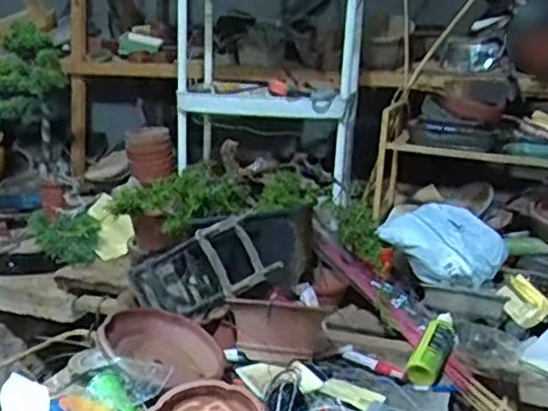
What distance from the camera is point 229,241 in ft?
2.982

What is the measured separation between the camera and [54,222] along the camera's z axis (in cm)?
119.4

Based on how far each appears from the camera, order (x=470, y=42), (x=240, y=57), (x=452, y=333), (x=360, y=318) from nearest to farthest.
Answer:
(x=452, y=333), (x=360, y=318), (x=470, y=42), (x=240, y=57)

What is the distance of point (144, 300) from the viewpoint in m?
0.929

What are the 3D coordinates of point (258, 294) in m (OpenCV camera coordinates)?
(-0.023, 0.130, 0.976)

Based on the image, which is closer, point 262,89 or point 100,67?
point 262,89

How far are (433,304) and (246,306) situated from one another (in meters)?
0.311

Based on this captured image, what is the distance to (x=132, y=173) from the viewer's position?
170.0 cm

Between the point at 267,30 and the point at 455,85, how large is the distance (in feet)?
1.924

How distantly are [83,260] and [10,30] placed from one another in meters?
0.570

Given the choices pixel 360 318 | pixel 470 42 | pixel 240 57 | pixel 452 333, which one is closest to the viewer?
pixel 452 333

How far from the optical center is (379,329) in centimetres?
97.7

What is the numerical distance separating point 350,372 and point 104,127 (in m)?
1.858

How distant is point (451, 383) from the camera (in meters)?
0.862

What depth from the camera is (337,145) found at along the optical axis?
4.238ft

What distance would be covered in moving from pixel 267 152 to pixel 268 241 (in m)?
1.230

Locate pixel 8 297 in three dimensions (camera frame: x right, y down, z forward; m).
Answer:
(-0.472, 0.163, 1.171)

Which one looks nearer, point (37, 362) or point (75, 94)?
point (37, 362)

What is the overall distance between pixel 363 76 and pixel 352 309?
604 millimetres

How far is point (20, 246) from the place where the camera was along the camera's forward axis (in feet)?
4.065

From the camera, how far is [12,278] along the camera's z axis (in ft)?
3.824

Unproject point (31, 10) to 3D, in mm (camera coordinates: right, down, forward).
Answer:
(-649, -523, 1767)

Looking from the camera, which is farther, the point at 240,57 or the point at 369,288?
the point at 240,57
